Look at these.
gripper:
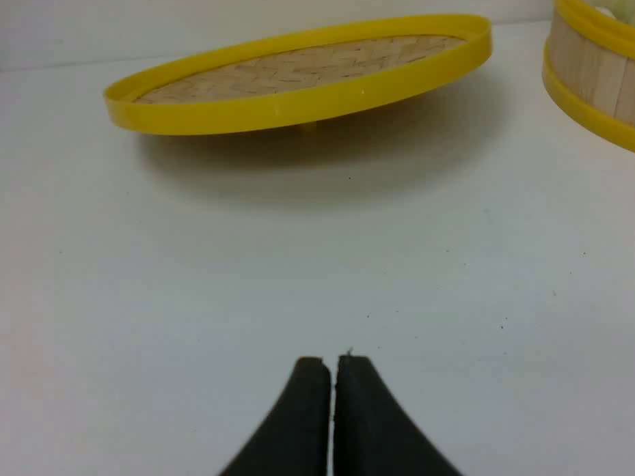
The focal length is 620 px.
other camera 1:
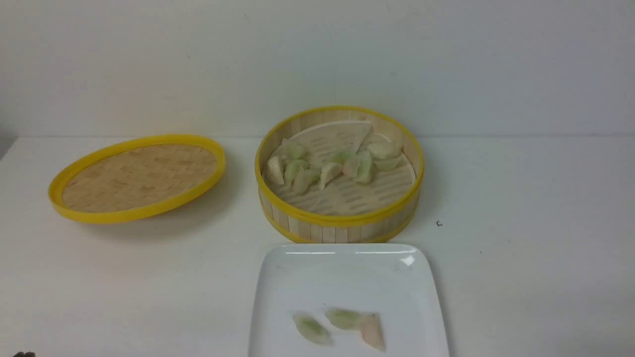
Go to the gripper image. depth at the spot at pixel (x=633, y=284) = 307 millimeters
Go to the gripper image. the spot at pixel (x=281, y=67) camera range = 512 millimeters
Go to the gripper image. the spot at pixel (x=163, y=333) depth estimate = 307 millimeters
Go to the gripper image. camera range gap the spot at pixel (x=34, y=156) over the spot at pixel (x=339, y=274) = 122 millimeters
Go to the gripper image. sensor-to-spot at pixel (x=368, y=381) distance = 103 millimeters
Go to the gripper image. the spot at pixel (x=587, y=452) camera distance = 241 millimeters
